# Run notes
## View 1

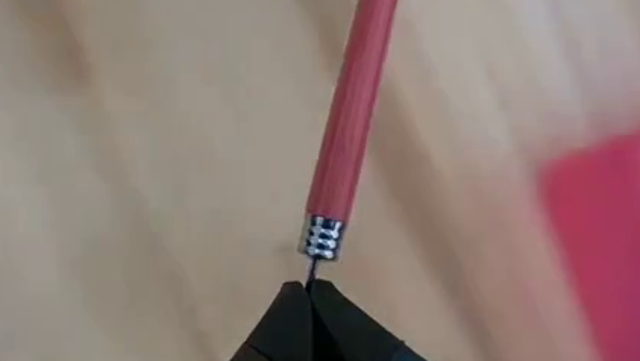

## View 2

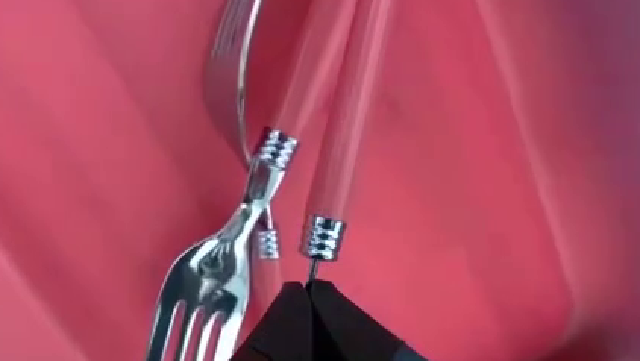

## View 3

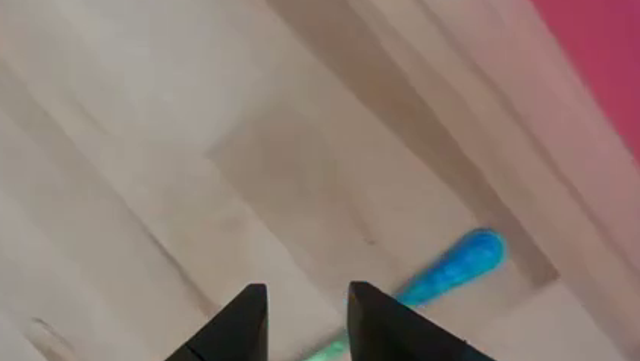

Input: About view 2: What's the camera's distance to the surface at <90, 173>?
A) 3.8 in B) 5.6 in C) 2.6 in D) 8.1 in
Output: B
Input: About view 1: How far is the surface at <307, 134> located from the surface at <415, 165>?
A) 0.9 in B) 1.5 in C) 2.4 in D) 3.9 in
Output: C
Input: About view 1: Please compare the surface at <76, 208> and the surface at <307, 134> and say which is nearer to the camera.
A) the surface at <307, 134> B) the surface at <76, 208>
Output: B
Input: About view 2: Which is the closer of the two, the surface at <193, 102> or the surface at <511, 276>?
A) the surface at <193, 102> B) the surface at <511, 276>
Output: A
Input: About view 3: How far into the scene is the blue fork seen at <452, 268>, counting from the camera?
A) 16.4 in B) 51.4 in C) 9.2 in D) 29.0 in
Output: C
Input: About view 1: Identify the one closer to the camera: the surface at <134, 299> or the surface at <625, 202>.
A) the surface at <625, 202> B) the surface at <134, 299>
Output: B
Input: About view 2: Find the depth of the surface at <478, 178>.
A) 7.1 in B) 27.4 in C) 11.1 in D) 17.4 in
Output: A
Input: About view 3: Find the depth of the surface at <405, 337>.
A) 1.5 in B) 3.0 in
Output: B
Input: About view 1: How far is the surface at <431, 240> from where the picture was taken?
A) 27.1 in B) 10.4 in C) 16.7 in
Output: B
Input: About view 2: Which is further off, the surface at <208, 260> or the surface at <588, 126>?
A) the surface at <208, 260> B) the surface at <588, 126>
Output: B
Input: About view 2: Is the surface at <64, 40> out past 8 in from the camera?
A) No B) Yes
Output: A
